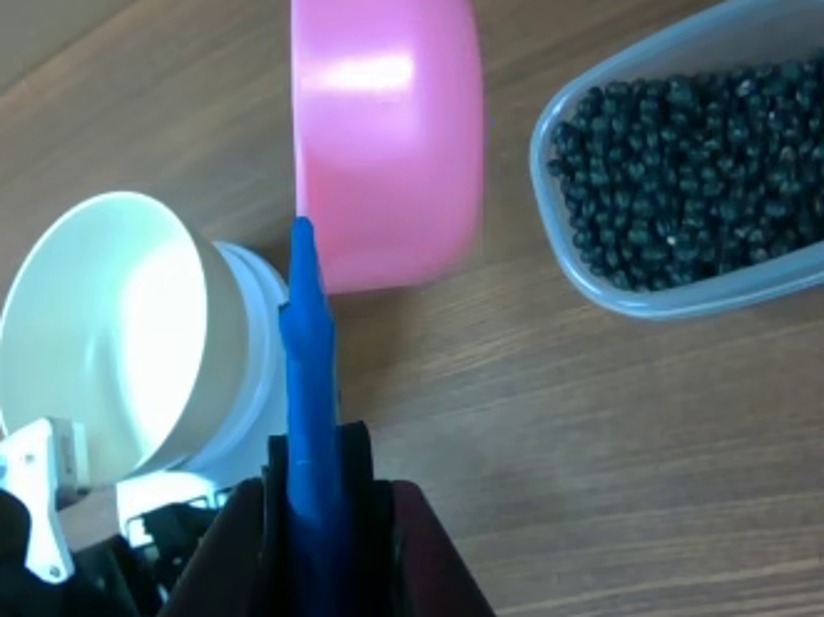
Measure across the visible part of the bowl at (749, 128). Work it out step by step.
Real span ≈ 12.1 cm
Edges: (703, 13), (812, 285)
Apparent span = √((812 − 703)² + (285 − 13)²) = 293 px
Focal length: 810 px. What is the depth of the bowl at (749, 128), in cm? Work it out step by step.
Distance = focal length × real span ÷ apparent span = 810 × 12.1 ÷ 293 = 33.5 cm
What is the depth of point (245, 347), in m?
0.448
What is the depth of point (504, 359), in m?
0.425
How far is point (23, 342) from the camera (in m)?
0.494
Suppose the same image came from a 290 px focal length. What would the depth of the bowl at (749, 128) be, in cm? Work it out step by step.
Distance = focal length × real span ÷ apparent span = 290 × 12.1 ÷ 293 = 12.0 cm
